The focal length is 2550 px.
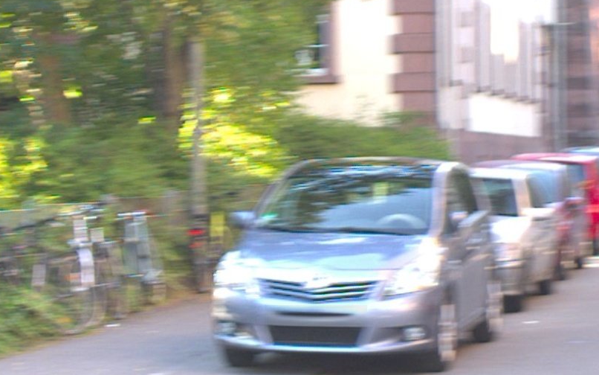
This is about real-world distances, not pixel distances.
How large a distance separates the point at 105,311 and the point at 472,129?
26.9 meters

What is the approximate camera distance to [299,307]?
19185 mm

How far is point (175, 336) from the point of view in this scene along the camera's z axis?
23157 millimetres

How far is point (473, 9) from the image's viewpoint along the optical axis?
48.8 meters

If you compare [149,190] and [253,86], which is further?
[253,86]

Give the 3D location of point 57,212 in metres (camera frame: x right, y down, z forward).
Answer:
(-2.19, 0.22, 23.01)

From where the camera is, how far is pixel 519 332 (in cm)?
2312

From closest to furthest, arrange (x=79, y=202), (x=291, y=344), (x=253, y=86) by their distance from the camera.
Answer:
1. (x=291, y=344)
2. (x=79, y=202)
3. (x=253, y=86)

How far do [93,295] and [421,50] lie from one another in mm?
29896

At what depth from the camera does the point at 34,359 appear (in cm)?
2065

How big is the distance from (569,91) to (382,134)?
101 ft

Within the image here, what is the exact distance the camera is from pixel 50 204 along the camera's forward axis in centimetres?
2473

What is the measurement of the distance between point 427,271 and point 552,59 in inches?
2065

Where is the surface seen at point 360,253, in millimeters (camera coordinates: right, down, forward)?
(465, 497, 19372)

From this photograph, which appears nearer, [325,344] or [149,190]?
[325,344]

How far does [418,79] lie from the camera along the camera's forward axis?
52566 millimetres

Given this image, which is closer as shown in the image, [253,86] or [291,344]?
[291,344]

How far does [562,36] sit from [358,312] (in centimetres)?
5432

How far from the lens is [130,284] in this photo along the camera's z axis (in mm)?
24095

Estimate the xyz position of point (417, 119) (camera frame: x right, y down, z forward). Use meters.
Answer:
(2.21, -1.27, 47.69)

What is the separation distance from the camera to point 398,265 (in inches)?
762

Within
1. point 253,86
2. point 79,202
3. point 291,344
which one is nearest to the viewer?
point 291,344

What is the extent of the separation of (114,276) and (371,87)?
29968 millimetres
